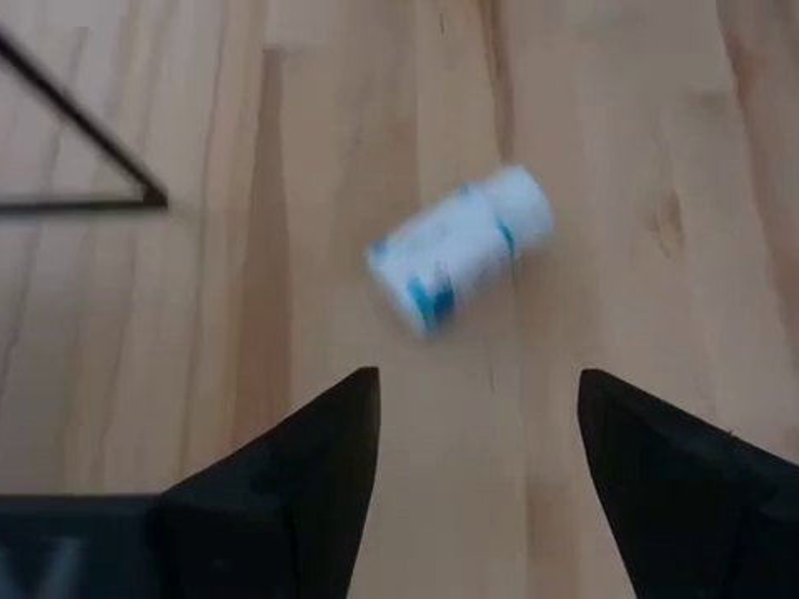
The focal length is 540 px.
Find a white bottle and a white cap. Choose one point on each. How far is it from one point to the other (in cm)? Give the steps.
White bottle: at (438, 260), depth ~ 22.6 cm
White cap: at (515, 193), depth ~ 23.9 cm
Difference across the image ~ 4.6 cm
Depth difference = 23.9 - 22.6 = 1.3 cm
Distance = sqrt(difference across the image**2 + depth difference**2) = sqrt(4.6**2 + 1.3**2) = 4.8 cm
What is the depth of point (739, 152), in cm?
29.5
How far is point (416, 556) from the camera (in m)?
0.238
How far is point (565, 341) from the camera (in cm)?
26.5
